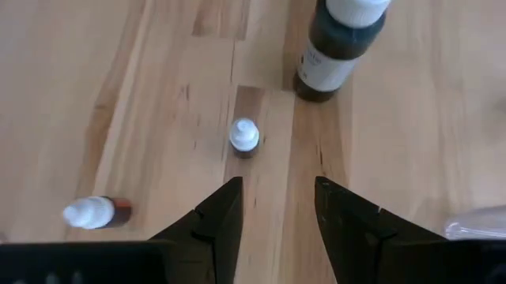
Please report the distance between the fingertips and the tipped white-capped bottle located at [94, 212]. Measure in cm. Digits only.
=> 10.3
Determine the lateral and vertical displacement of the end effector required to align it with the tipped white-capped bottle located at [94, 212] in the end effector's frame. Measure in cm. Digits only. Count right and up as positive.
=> -9.7, -2.8
